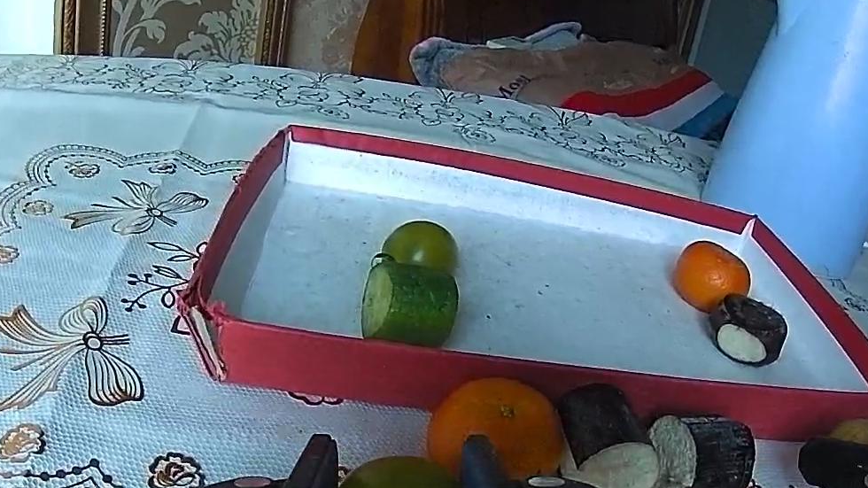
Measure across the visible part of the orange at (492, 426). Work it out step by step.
Actual span ≈ 4.2 cm
Endpoints: (429, 421), (562, 432)
Span in the image = √((562 − 429)² + (432 − 421)²) = 133 px
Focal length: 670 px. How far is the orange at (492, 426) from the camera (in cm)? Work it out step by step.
Depth = focal length × actual span ÷ span in the image = 670 × 4.2 ÷ 133 = 21.2 cm
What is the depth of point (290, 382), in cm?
22.7
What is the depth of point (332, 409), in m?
0.23
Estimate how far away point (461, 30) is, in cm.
128.7
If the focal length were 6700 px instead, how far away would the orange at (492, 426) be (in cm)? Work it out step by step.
Depth = focal length × actual span ÷ span in the image = 6700 × 4.2 ÷ 133 = 211.6 cm
